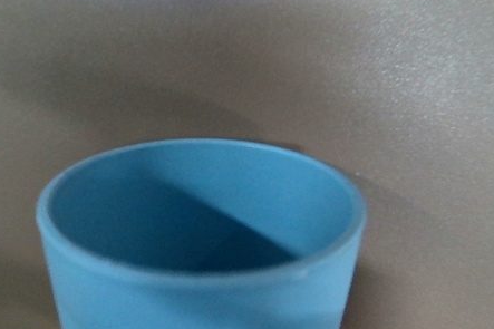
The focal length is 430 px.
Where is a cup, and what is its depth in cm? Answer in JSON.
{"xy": [204, 280], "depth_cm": 7.7}
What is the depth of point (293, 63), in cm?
12.2
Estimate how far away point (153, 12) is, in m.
0.12
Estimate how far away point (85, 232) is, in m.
0.12
